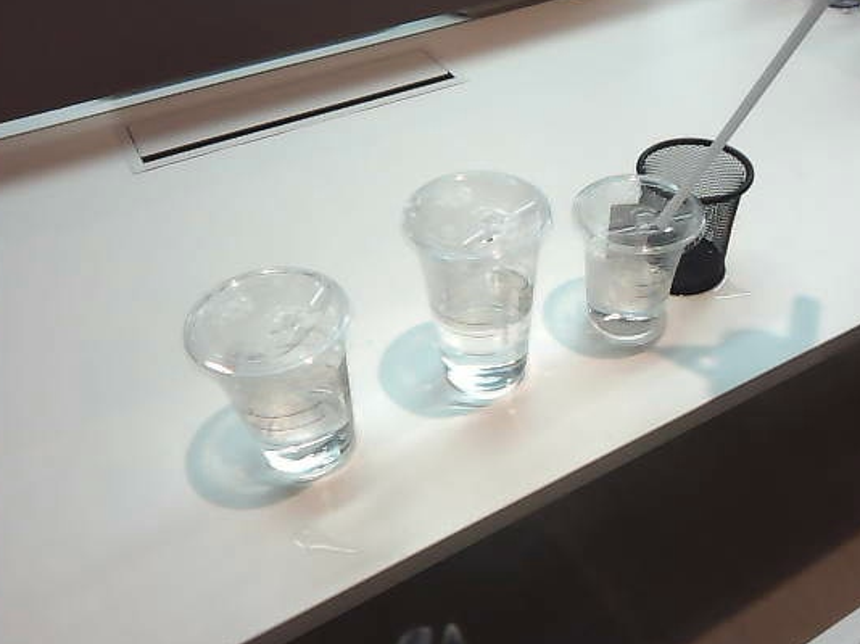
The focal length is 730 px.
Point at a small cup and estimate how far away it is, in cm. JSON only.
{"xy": [264, 332], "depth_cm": 43.1}
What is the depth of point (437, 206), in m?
0.474
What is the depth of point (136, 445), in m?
0.530
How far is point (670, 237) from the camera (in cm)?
51.8
